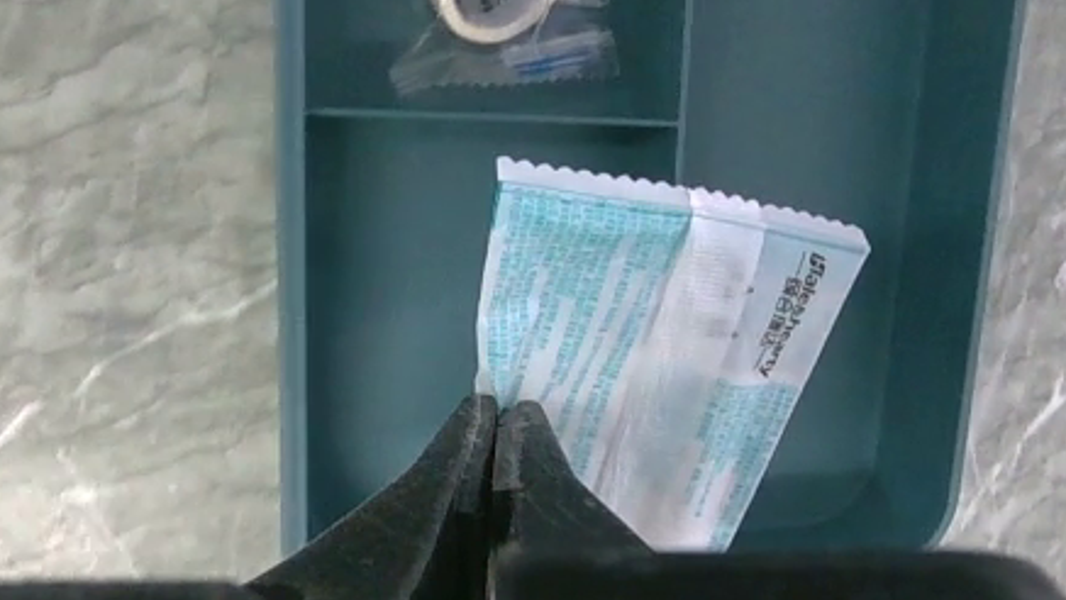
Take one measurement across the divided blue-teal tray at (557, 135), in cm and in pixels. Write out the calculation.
Physical size ≈ 15.4 cm
Opposite edges: (279, 135), (1003, 135)
Size in the image = 1003 − 279 = 724 px
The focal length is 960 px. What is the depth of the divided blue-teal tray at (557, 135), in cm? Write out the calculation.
Distance from the camera = focal length × physical size / size in the image = 960 × 15.4 / 724 = 20.4 cm
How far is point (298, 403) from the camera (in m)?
0.180
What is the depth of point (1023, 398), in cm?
26.3
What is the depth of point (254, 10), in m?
0.190
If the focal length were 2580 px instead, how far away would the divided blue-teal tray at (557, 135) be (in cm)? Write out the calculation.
Distance from the camera = focal length × physical size / size in the image = 2580 × 15.4 / 724 = 54.9 cm
